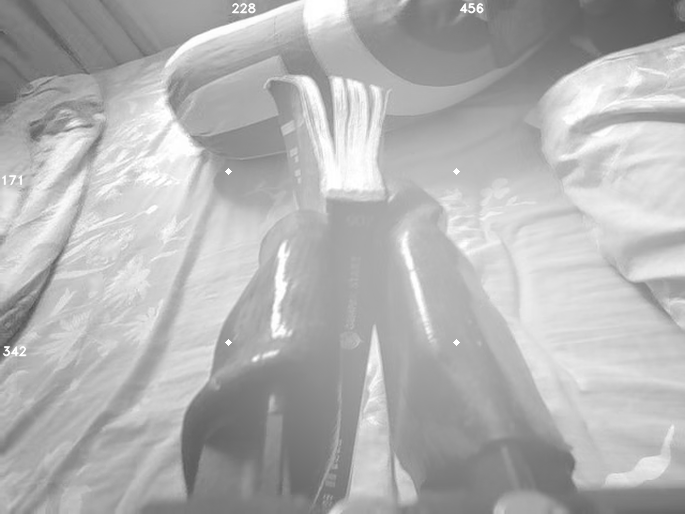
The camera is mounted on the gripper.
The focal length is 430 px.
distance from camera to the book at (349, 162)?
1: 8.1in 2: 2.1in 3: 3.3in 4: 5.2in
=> 3
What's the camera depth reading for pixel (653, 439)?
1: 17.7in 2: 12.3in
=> 2
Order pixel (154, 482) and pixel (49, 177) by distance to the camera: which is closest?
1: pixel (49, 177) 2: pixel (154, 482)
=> 2
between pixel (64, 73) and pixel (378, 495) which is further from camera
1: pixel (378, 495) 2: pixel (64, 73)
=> 2
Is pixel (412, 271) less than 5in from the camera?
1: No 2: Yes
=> 2
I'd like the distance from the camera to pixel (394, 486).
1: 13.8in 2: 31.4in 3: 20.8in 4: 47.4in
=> 1
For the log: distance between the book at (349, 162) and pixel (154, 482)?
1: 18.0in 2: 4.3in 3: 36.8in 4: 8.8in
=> 1
